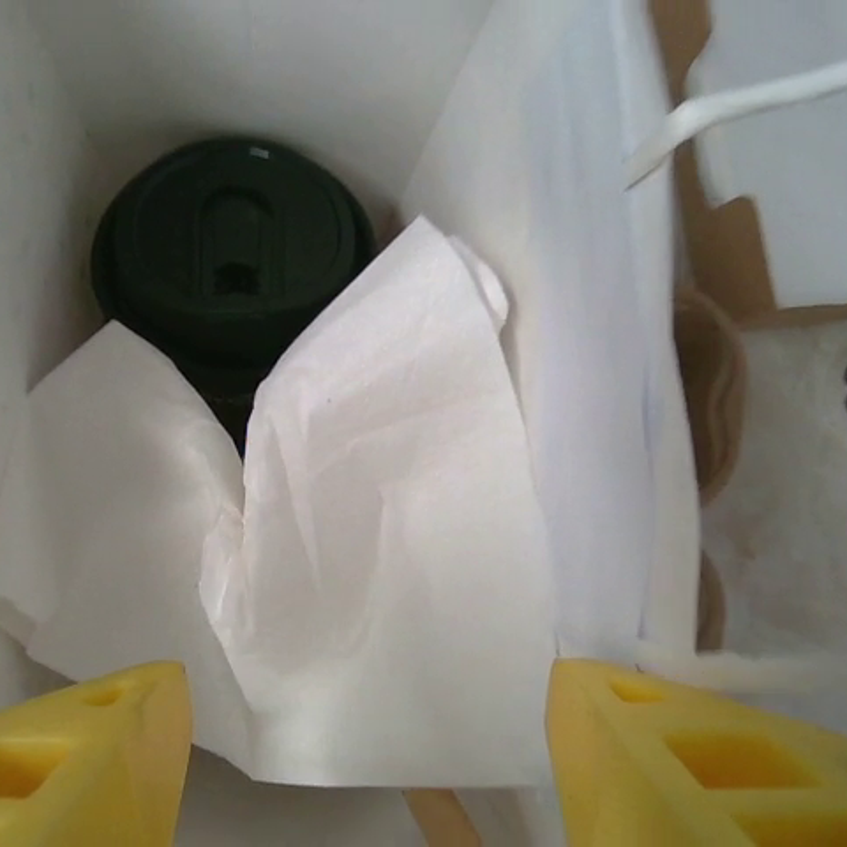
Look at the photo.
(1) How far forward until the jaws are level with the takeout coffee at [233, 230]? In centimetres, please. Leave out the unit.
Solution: 14.1
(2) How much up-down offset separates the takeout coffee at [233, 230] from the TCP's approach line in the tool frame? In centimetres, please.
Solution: up: 3.7
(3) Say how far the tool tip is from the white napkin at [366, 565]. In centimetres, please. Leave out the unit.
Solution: 5.5
